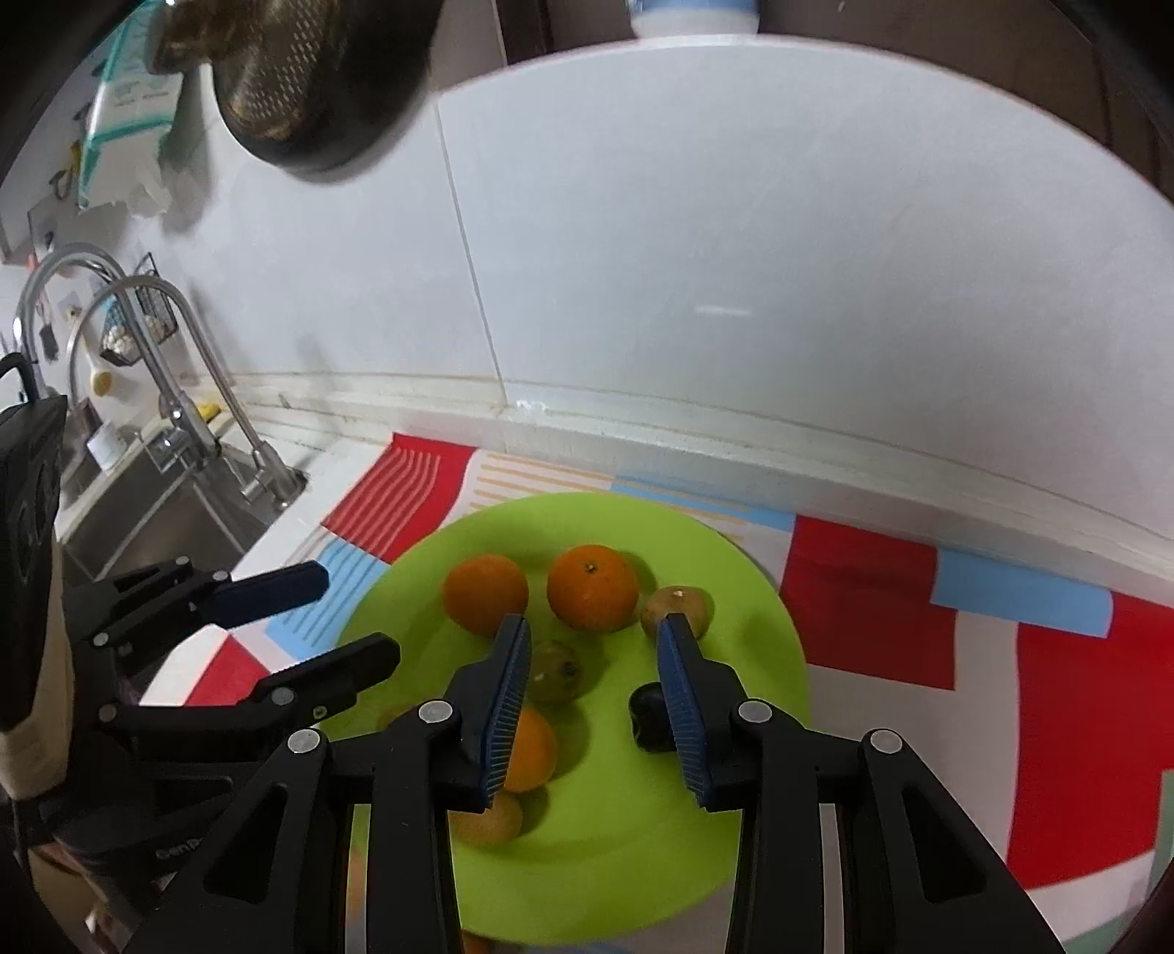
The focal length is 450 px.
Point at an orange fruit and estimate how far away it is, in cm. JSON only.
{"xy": [486, 588], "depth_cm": 18.9}
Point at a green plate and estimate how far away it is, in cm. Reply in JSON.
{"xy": [617, 849], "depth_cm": 12.9}
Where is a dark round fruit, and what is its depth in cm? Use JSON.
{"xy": [646, 704], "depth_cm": 15.5}
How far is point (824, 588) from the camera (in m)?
0.197
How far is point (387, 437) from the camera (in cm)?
34.1
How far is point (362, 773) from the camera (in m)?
0.062
